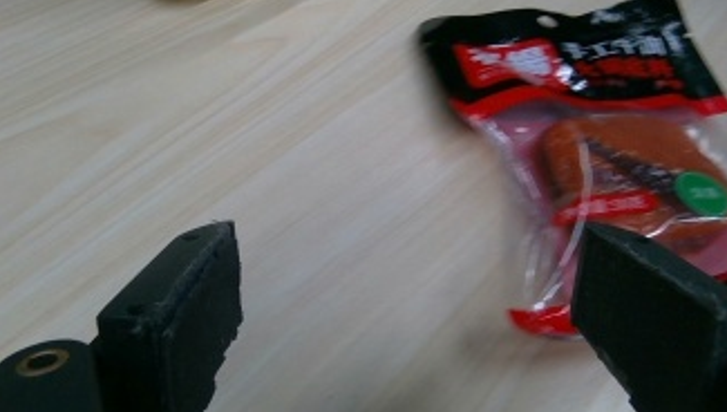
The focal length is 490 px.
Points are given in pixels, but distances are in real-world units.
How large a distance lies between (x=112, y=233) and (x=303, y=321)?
70 millimetres

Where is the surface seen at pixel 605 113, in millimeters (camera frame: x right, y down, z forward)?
(89, -34, 178)

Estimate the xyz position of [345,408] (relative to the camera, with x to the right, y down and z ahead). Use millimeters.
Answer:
(-5, 57, 134)

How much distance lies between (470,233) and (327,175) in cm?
5.5

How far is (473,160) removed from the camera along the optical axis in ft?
0.606

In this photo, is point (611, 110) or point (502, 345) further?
point (611, 110)

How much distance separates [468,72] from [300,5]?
8.7cm

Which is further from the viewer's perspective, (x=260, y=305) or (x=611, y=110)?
(x=611, y=110)

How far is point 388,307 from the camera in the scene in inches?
5.93

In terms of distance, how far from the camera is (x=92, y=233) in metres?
0.158

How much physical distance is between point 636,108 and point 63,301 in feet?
0.689

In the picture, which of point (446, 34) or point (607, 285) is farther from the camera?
point (446, 34)

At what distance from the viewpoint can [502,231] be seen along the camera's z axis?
168mm

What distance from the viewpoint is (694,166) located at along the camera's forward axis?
156 millimetres

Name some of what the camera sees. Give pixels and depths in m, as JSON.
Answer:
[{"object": "packet", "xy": [616, 155], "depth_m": 0.158}]

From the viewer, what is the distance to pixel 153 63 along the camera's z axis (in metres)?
0.201

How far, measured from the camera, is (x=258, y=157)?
0.179 meters

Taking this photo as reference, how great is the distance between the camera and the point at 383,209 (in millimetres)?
170
